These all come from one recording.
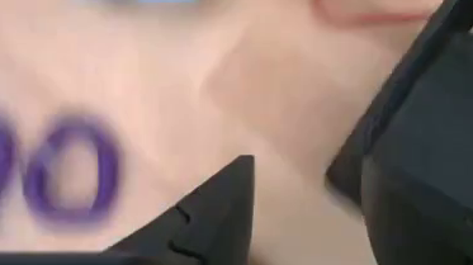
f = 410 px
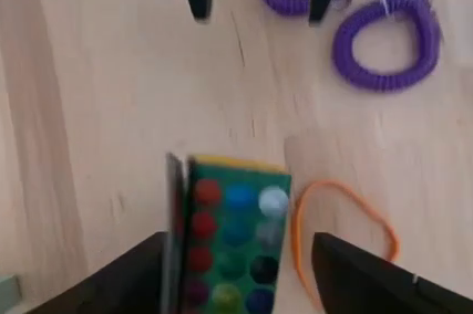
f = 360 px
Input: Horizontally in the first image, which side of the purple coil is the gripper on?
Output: right
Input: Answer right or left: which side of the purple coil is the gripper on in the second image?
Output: left
